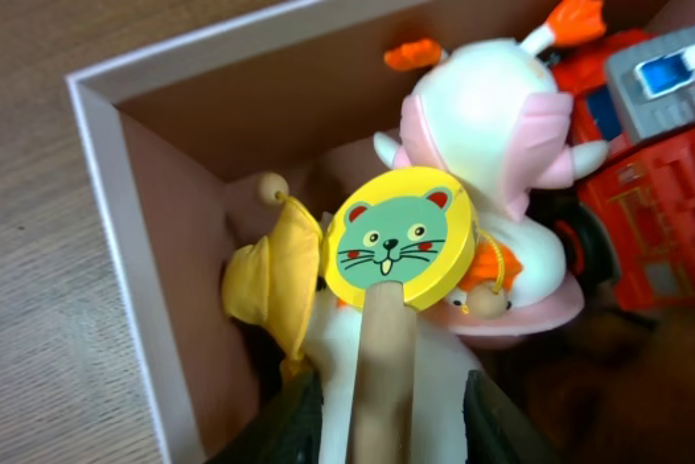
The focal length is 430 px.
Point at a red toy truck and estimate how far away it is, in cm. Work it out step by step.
Pixel: (690, 226)
Edge pixels: (672, 33), (693, 302)
Apparent span = sqrt((693 - 672)**2 + (302 - 33)**2) = 270 px
True span ~ 7.6 cm
Distance = focal length * true span / apparent span = 430 * 7.6 / 270 = 12.1 cm
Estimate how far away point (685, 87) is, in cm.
11.8
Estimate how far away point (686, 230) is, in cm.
11.4
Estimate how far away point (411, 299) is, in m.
0.110
